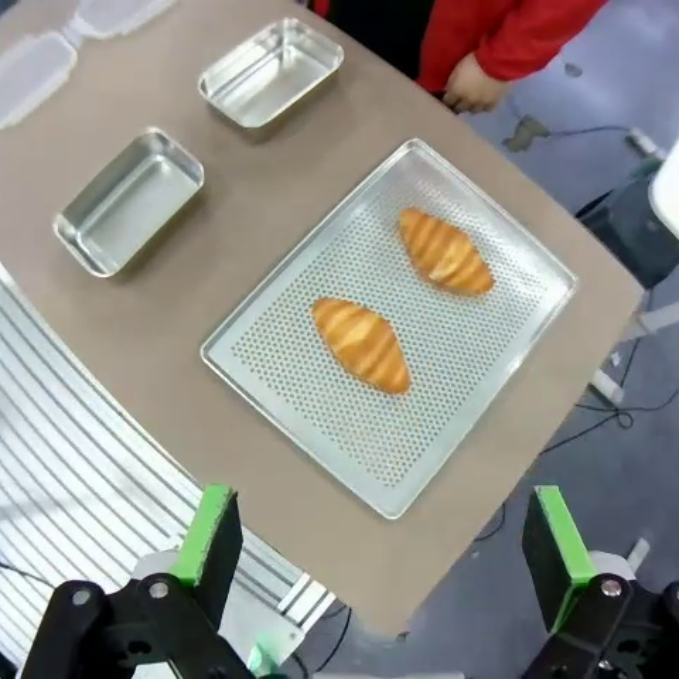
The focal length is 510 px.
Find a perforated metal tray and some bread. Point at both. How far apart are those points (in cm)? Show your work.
Perforated metal tray: at (385, 444), depth ≈ 60.2 cm
Bread: at (360, 335), depth ≈ 56.8 cm
Offset across the image ≈ 13.1 cm
Depth offset = 60.2 − 56.8 = 3.4 cm
Distance = √(offset across the image² + depth offset²) = √(13.1² + 3.4²) = 13.5 cm
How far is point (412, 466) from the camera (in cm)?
60.2
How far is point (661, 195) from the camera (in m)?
0.740
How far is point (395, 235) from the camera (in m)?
0.649
